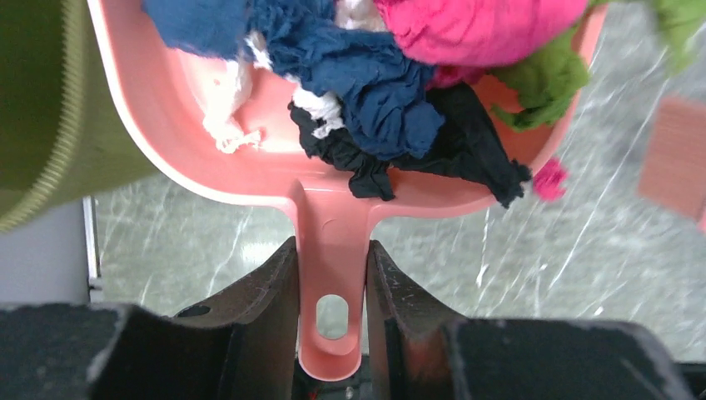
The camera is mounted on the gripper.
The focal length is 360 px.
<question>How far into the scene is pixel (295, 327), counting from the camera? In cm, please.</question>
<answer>11.2 centimetres.</answer>
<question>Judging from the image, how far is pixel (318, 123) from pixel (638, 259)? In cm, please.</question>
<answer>Around 55.5 centimetres, point to point.</answer>
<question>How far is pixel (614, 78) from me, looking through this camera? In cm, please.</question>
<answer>Its depth is about 44.3 centimetres.</answer>
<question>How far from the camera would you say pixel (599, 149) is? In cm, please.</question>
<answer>That's 45.7 centimetres.</answer>
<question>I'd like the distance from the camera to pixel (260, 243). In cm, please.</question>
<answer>Close to 46.7 centimetres.</answer>
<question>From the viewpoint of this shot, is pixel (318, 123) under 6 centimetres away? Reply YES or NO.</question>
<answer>NO</answer>
